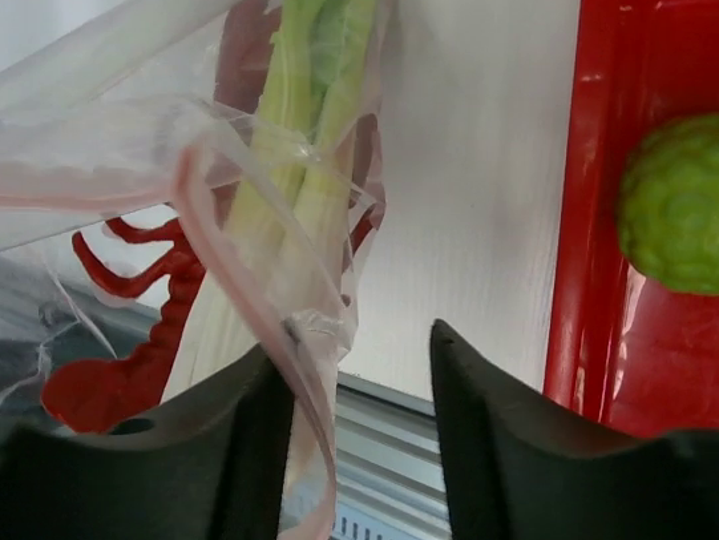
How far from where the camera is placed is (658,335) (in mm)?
270

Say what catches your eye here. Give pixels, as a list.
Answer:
- pink zipper [93, 182]
- long pale-green stalk [319, 89]

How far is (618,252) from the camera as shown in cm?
25.3

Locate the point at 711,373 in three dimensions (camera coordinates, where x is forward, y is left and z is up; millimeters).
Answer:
(262, -182, -53)

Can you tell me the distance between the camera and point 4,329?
0.686 meters

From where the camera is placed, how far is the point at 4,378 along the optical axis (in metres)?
0.451

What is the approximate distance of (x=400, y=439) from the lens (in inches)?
15.04

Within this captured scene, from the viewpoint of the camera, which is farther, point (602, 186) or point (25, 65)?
point (25, 65)

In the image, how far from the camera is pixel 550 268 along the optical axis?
11.83 inches

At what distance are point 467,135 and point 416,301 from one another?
11.2 centimetres

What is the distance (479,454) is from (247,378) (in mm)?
54

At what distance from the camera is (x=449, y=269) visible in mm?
333

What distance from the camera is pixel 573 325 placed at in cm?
22.0

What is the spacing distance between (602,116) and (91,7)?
44.8 cm

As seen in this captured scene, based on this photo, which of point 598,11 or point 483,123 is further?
point 483,123

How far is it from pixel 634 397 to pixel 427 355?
0.129 meters

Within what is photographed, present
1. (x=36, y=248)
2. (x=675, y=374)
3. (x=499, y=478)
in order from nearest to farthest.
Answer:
(x=499, y=478) → (x=675, y=374) → (x=36, y=248)

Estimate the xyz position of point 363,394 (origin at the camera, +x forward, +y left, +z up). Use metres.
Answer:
(0.391, -0.003, -0.094)
